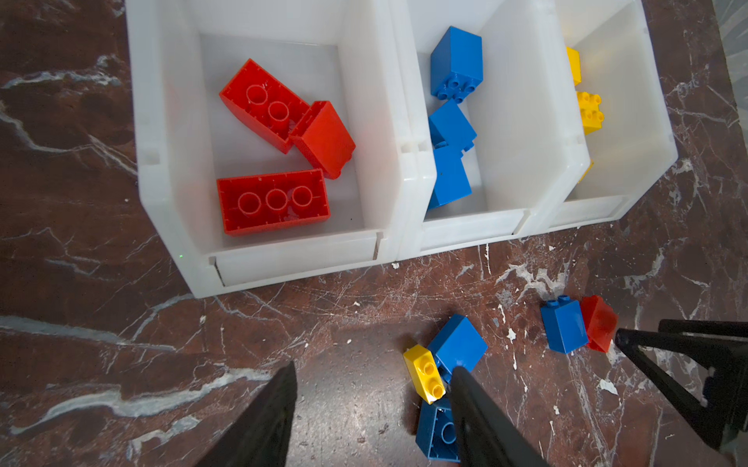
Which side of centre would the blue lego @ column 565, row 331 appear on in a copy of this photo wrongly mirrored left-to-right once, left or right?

Left

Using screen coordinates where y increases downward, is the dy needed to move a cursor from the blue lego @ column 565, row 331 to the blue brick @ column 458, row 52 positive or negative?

Negative

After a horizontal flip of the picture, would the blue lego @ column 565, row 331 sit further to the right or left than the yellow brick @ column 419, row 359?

Left

